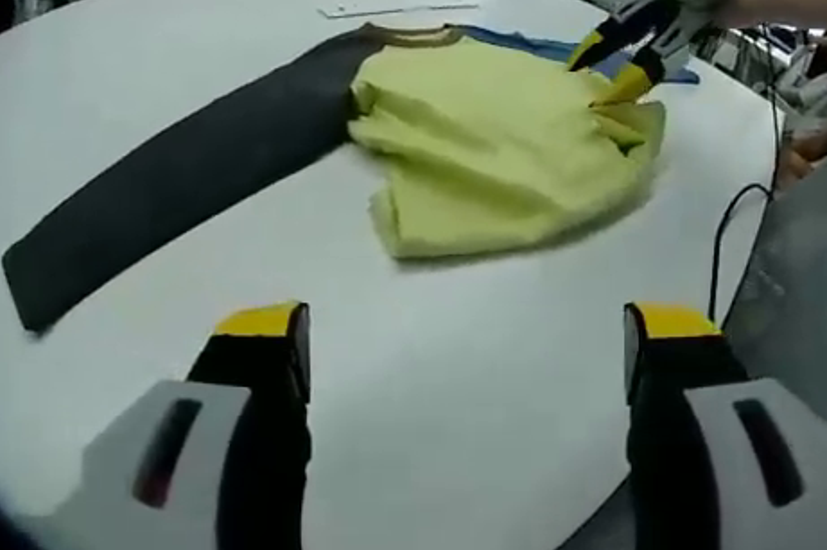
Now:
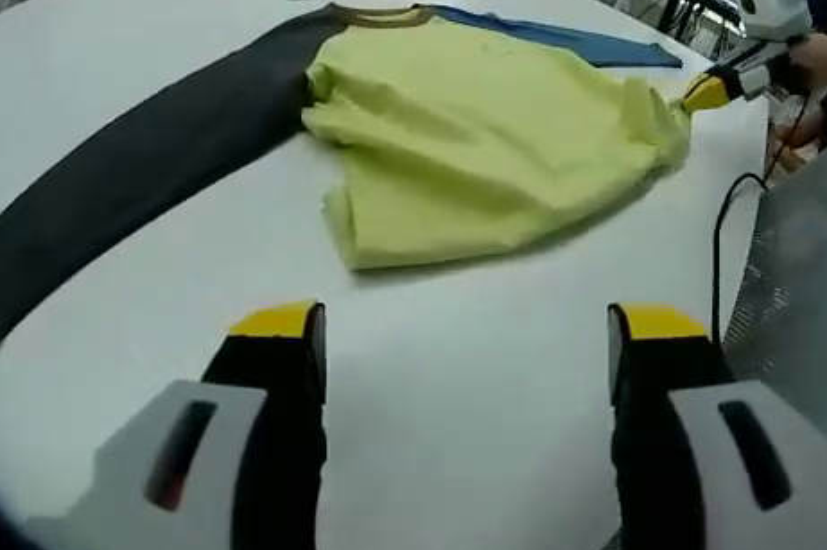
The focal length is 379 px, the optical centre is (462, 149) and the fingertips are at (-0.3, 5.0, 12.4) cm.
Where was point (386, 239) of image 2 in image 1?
[425, 233]
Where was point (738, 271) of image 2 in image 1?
[737, 272]
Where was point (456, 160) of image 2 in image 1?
[483, 167]
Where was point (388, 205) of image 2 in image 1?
[426, 204]
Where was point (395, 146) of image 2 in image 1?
[430, 154]
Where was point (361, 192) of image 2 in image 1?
[403, 194]
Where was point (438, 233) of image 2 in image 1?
[469, 230]
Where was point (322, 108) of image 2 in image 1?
[365, 121]
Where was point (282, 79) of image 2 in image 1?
[329, 94]
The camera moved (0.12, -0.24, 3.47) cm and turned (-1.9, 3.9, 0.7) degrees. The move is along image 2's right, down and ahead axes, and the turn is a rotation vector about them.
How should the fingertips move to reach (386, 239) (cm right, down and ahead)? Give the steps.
In image 1: (425, 233)
Lens distortion: too large to triangulate
Estimated depth ~ 17.2 cm
Right of the camera ~ -3.6 cm
Down from the camera ~ 4.3 cm
Offset = (right, down, depth) - fingertips = (-3.6, 4.3, 17.2) - (-0.3, 5.0, 12.4) = (-3.3, -0.7, 4.8) cm
Between the fingers? no
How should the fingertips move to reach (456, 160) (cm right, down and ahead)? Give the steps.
In image 1: (483, 167)
Lens distortion: small
Without the rotation = (483, 167) rotated by (1.9, -3.9, -0.7) degrees = (457, 154)
Shift in y = 154 - 160 = -6 px, too small to triangulate
Estimated depth ~ 22.2 cm
Right of the camera = (x - centre x) * depth / focal length = (456 - 462) * 22.2 / 379 = -0.4 cm
Down from the camera = (y - centre y) * depth / focal length = (160 - 149) * 22.2 / 379 = 0.6 cm
Offset = (right, down, depth) - fingertips = (-0.4, 0.6, 22.2) - (-0.3, 5.0, 12.4) = (-0.1, -4.4, 9.8) cm
Between the fingers? no
